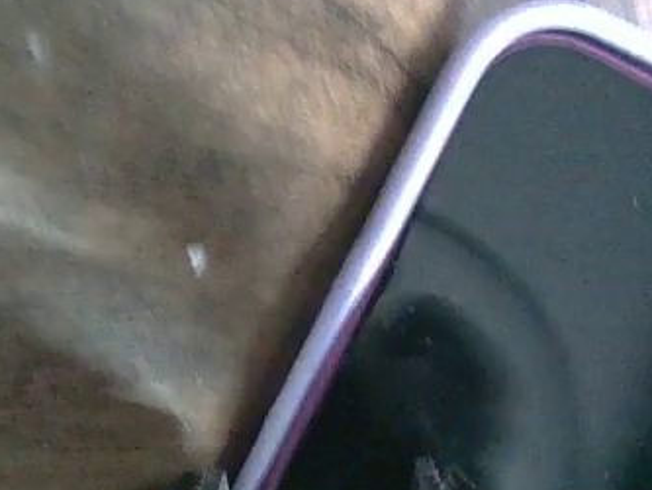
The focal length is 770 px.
(1) Depth reading at point x=378, y=167?
Solution: 10 centimeters
(2) Using depth, how far is point x=406, y=265 from the phone seen at x=621, y=343?
Solution: 3 centimeters
(3) Does point x=153, y=294 appear closer to the camera than point x=406, y=265 in this picture? Yes or no?
Solution: yes
(4) Is point x=116, y=169 nearer to the point the photo was taken from than the phone seen at x=621, y=343? Yes or no?
Solution: yes
(5) Measure how far point x=116, y=169 and point x=498, y=206 are from each other.
Solution: 5 centimeters
